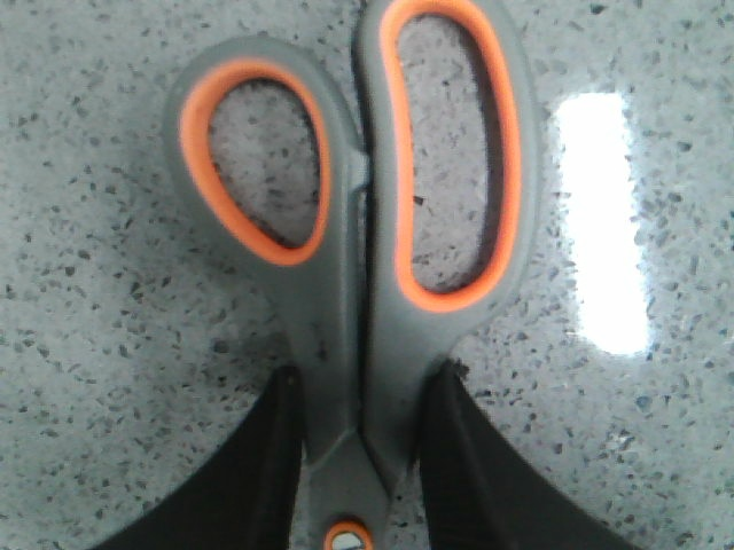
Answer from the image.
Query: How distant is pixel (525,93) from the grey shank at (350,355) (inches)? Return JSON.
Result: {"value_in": 2.5}
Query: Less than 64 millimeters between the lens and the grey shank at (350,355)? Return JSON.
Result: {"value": false}
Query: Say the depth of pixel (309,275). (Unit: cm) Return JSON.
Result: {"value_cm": 11.5}
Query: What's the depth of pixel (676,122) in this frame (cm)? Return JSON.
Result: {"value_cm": 11.8}
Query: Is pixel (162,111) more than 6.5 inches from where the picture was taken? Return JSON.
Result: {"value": false}
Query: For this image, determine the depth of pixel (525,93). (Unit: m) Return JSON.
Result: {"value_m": 0.114}
